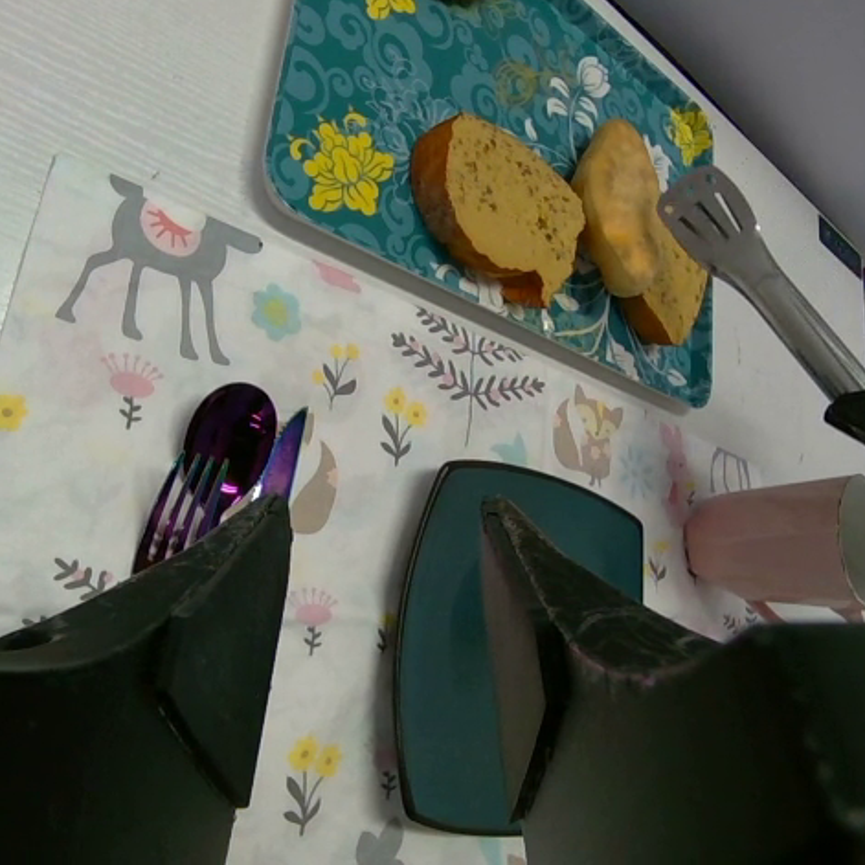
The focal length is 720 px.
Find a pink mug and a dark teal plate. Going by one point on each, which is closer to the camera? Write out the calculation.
Pink mug: pixel (803, 542), depth ≈ 44.0 cm
Dark teal plate: pixel (445, 698), depth ≈ 34.5 cm
Depths: 34.5 < 44.0
Closer to the camera: dark teal plate
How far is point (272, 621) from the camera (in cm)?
13.7
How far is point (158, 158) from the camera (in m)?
0.315
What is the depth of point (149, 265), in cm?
30.6
